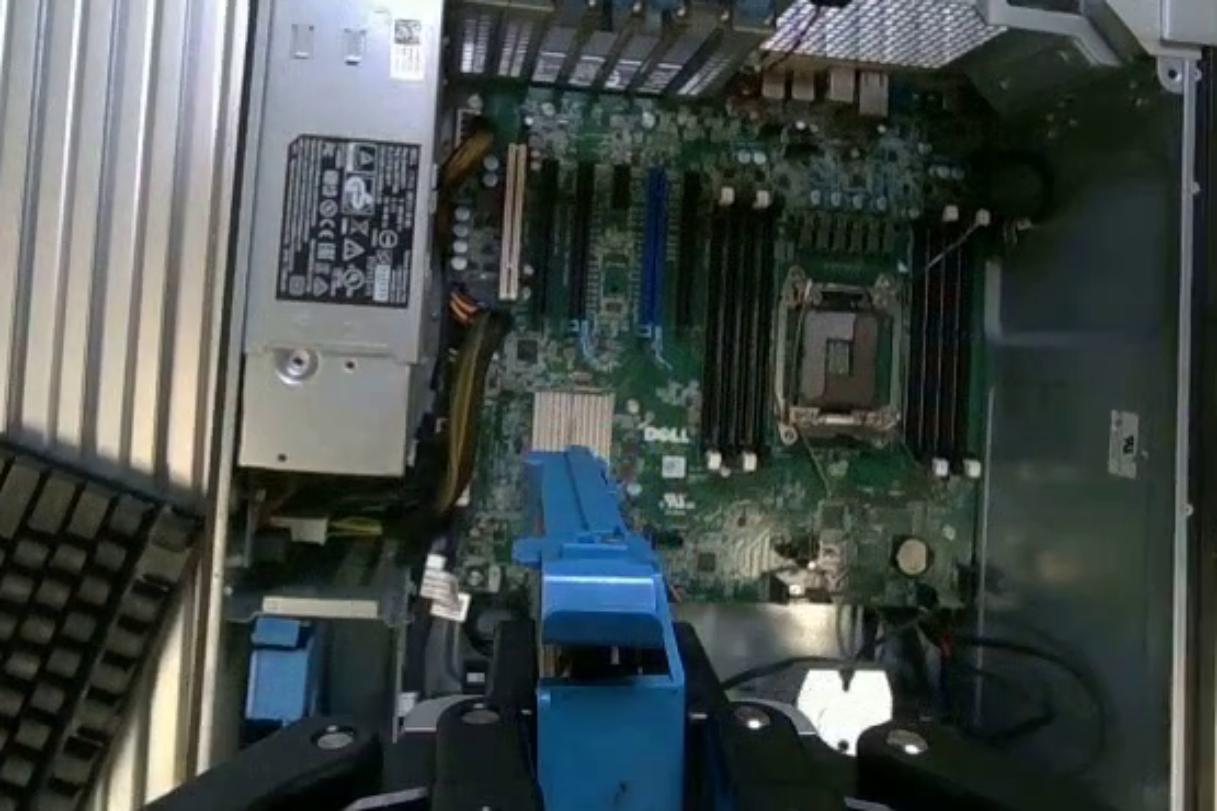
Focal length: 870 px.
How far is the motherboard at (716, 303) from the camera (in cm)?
49.8
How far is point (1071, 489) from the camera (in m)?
0.44
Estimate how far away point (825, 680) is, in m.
0.41
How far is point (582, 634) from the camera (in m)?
0.11
